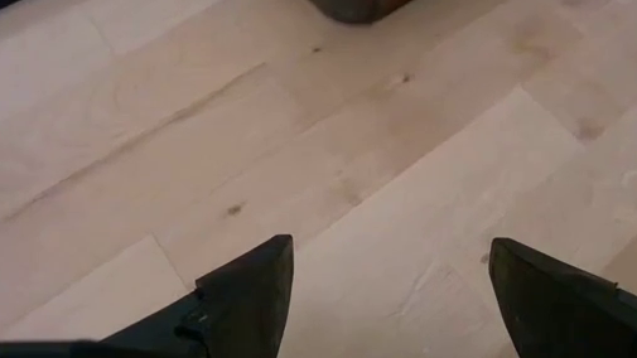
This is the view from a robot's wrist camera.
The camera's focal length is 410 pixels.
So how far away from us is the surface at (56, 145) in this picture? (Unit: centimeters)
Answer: 21.5 centimeters
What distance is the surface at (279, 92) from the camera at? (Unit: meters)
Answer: 0.222 meters
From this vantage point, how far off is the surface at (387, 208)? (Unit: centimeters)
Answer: 19.5 centimeters
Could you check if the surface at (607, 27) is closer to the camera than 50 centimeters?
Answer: yes
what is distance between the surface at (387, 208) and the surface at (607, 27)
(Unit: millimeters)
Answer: 180 millimeters
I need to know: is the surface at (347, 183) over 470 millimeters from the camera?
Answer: no
